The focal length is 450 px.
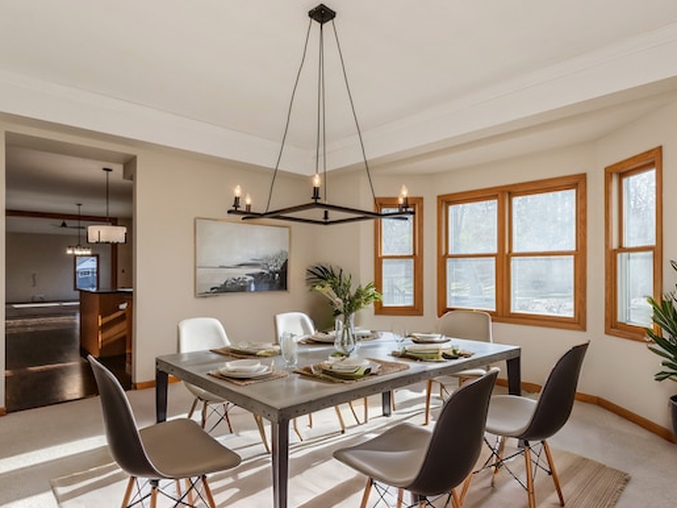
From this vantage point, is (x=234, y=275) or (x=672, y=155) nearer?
(x=672, y=155)

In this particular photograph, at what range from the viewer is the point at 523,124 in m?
3.72

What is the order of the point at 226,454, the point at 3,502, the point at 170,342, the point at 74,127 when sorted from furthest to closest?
the point at 170,342 → the point at 74,127 → the point at 3,502 → the point at 226,454

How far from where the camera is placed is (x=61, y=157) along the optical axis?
18.3ft

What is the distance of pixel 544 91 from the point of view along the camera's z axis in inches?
136

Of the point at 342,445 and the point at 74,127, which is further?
the point at 74,127

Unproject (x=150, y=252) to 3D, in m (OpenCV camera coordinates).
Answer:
(-1.90, -0.02, 4.44)

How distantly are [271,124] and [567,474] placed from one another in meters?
3.82

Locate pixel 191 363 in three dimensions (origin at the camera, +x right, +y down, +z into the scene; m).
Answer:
(-0.83, 0.62, 2.49)

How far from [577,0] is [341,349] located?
2394 mm

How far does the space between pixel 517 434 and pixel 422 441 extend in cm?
49

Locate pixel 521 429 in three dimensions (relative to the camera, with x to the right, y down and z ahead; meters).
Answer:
(0.90, 0.86, 2.24)

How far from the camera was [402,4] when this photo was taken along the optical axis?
2.57 m

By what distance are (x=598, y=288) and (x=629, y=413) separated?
1093 millimetres

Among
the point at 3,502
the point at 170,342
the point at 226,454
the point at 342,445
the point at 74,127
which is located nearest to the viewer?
the point at 226,454

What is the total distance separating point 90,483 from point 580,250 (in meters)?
4.41

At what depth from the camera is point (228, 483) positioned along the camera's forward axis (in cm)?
255

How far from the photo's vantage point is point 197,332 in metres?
3.22

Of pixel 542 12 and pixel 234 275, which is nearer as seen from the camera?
pixel 542 12

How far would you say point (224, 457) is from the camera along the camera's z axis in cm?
190

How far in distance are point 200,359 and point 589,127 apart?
3556 mm

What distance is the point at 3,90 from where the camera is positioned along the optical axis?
3.37m

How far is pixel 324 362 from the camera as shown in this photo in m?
2.38
